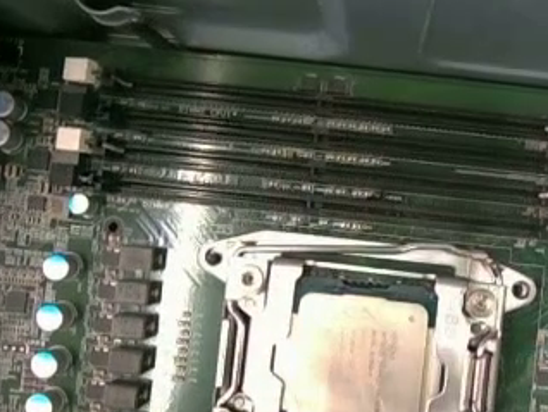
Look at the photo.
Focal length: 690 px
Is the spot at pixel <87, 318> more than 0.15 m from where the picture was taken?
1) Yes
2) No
1
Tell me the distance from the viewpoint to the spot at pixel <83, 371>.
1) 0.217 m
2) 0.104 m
1
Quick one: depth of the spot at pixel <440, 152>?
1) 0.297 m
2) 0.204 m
2
